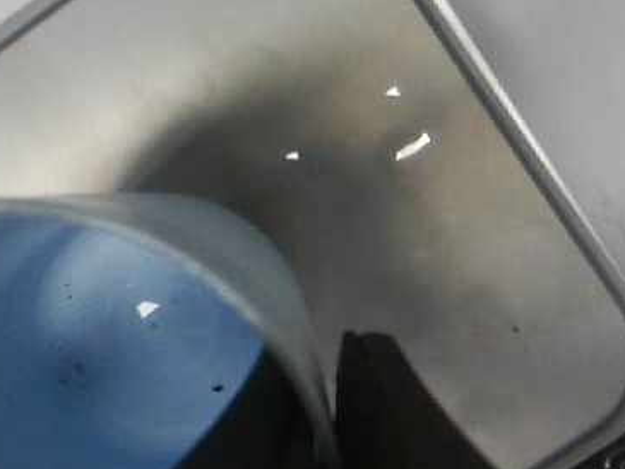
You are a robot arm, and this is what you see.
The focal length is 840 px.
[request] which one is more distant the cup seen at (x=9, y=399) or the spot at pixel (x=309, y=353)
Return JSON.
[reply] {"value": "cup seen at (x=9, y=399)"}
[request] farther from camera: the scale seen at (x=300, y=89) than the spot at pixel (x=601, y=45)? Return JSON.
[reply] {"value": false}
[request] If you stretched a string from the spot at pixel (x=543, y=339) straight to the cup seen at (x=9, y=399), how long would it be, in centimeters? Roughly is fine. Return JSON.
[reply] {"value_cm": 11}
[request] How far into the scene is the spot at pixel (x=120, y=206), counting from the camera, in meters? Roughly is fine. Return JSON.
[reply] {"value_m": 0.16}
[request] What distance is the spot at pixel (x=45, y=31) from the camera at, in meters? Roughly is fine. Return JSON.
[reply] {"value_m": 0.17}
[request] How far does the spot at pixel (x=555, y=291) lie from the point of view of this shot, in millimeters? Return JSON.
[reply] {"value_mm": 176}
